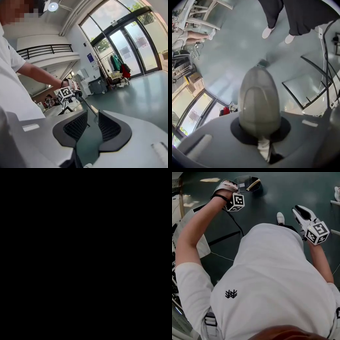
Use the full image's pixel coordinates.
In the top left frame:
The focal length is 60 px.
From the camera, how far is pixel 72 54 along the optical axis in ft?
10.08

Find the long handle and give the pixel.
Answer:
(89, 106)

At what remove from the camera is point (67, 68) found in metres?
4.67

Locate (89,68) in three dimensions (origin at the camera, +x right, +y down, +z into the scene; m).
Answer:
(0.285, -0.939, 3.252)

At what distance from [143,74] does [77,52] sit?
3839mm

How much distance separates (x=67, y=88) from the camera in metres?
0.37

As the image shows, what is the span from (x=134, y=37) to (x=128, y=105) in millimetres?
2572

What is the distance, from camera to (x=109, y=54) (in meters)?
2.16

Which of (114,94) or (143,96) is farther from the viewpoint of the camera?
(114,94)

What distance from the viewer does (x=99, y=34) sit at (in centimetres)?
214.5

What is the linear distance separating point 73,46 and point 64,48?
62.6 centimetres

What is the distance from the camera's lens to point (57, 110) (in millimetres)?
1049

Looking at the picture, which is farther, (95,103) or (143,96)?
(95,103)

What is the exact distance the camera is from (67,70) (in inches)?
189.90

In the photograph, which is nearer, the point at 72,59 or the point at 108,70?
the point at 108,70

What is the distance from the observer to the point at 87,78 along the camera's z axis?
340.1 centimetres

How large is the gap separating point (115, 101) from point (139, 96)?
2.329ft

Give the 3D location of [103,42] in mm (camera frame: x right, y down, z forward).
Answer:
(926, -2052, 2293)
